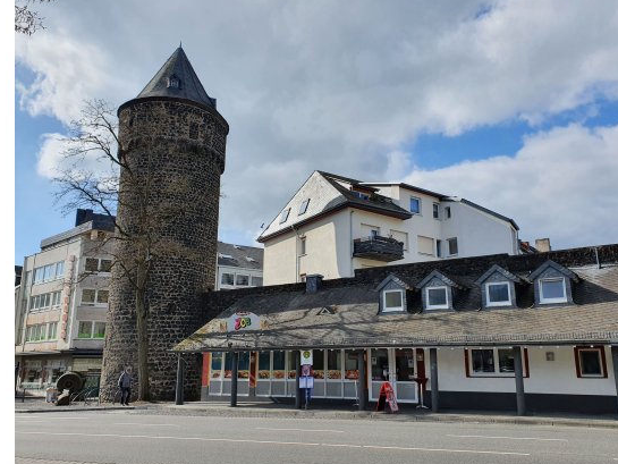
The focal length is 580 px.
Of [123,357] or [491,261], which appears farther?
[123,357]

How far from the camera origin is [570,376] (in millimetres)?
15440

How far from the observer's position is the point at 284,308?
2363 centimetres

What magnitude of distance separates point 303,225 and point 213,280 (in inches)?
333

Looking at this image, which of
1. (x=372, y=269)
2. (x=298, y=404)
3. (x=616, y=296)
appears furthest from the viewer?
(x=372, y=269)

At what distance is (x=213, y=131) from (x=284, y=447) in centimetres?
2212

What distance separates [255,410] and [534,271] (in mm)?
9538

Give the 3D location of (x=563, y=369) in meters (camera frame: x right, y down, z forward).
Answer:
(7.08, 3.83, 15.61)

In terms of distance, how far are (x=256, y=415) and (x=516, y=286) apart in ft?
29.1

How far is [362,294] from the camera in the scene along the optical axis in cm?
2202

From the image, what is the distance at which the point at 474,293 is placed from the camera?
18.7m

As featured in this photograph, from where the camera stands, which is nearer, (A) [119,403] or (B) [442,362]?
(B) [442,362]

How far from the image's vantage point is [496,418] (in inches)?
555

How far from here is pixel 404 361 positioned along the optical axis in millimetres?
18614

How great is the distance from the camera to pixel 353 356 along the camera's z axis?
64.9 ft

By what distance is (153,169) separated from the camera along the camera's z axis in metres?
27.0

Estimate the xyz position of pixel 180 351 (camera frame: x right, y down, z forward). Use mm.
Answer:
(-4777, 4455, 21844)

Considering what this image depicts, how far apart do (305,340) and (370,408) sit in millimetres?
2966

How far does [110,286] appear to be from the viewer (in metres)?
26.9

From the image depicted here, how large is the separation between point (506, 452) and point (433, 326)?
29.5 feet

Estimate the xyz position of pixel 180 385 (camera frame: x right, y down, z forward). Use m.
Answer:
(-4.88, 5.85, 22.31)

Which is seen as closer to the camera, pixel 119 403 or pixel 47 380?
pixel 119 403

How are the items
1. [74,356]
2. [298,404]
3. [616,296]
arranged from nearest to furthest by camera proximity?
[616,296] < [298,404] < [74,356]
